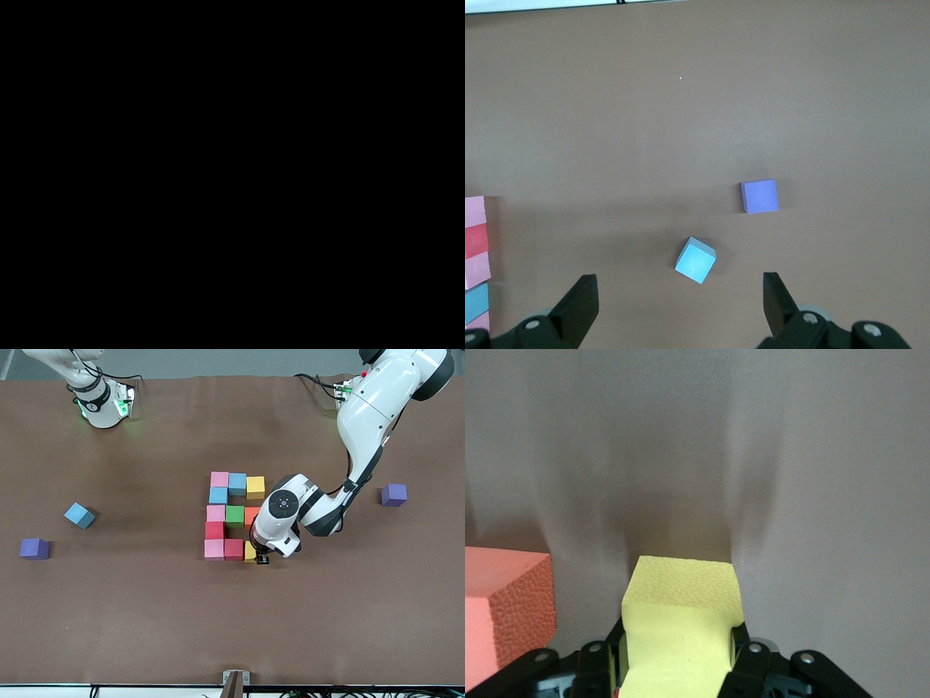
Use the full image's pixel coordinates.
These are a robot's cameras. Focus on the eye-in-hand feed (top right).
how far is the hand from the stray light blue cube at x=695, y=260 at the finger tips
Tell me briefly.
395 mm in a straight line.
